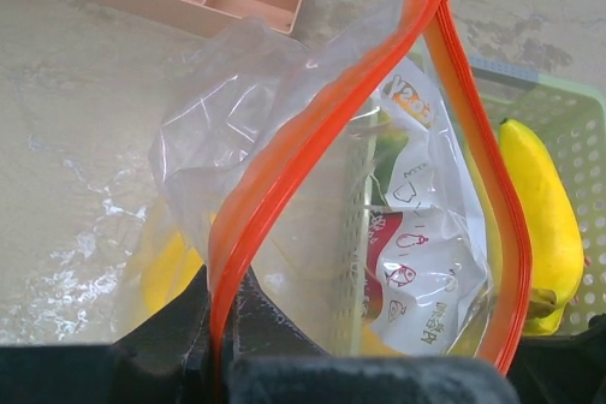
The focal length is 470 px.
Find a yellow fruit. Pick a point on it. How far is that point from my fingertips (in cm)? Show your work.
Where the fingertips would meet: at (227, 262), depth ≈ 14.8 cm
Yellow fruit: at (551, 220), depth ≈ 36.4 cm
Ahead = object depth - fingertip depth = 36.4 - 14.8 = 21.6 cm
Right of the fingertips ≈ 24.2 cm
Down from the fingertips ≈ 0.5 cm
Straight-line distance = sqrt(ahead^2 + right^2 + down^2) = sqrt(21.6^2 + 24.2^2 + 0.5^2) = 32.4 cm
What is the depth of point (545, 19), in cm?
53.5
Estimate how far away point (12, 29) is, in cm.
42.6
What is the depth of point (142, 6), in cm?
43.7
